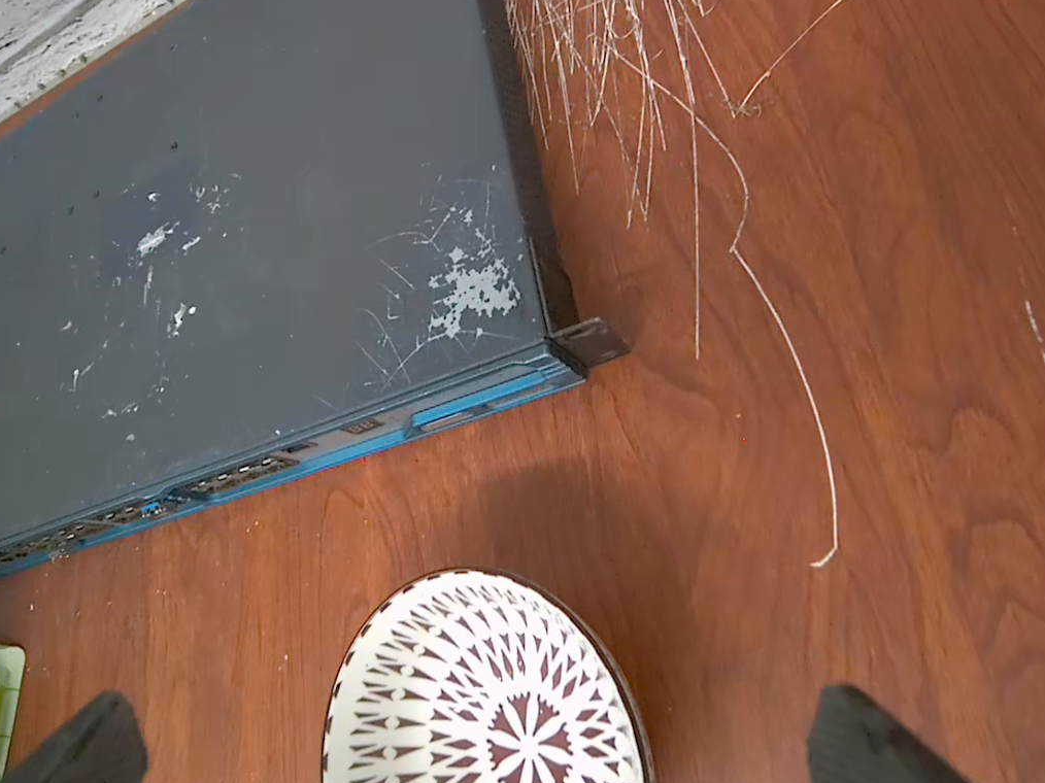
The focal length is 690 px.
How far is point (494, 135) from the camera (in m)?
0.30
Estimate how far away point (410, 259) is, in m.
0.31
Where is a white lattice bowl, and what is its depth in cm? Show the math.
Pixel: (485, 758)
Edge pixels: (323, 769), (647, 769)
Span in the image = 647 − 323 = 324 px
True span ≈ 11.1 cm
Depth = focal length × true span ÷ span in the image = 690 × 11.1 ÷ 324 = 23.6 cm
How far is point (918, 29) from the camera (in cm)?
27.6
